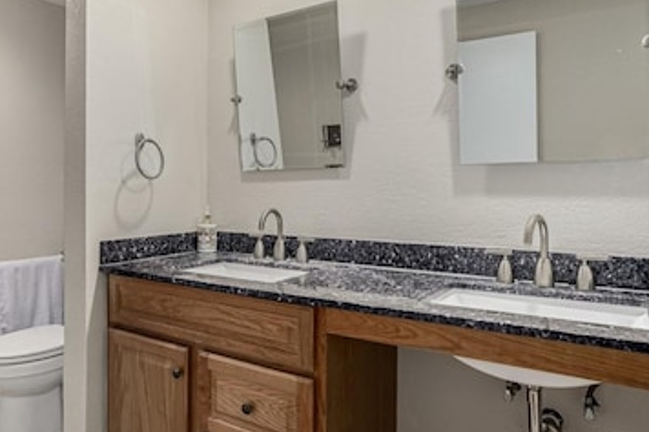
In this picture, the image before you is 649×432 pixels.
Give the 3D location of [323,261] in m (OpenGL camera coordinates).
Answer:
(-0.01, -0.19, -2.15)

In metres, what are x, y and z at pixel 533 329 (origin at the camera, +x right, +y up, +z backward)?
(0.48, -0.26, -1.24)

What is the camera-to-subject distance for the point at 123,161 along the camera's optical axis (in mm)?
2042

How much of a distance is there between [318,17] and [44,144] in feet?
6.41

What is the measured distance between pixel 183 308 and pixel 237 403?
37cm

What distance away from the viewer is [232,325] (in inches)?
65.0

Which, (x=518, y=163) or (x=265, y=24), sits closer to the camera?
(x=518, y=163)

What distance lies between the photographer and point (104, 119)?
6.39 feet

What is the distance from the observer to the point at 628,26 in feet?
5.14

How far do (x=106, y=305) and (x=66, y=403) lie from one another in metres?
0.44

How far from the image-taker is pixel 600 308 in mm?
1450

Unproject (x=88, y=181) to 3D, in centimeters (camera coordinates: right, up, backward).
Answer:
(-94, 14, -190)

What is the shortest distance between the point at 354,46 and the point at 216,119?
0.80 metres

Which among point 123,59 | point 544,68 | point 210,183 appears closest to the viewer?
point 544,68

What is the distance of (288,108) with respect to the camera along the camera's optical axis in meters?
2.21

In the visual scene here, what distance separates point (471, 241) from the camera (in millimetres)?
1849

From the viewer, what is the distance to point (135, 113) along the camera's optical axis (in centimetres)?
209

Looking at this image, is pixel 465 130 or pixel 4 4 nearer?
pixel 465 130

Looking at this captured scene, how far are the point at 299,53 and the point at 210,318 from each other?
1190mm

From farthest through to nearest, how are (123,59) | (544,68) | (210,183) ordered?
(210,183)
(123,59)
(544,68)

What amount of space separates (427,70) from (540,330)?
105 cm

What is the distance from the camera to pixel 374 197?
2.03 meters

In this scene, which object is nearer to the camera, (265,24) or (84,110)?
(84,110)
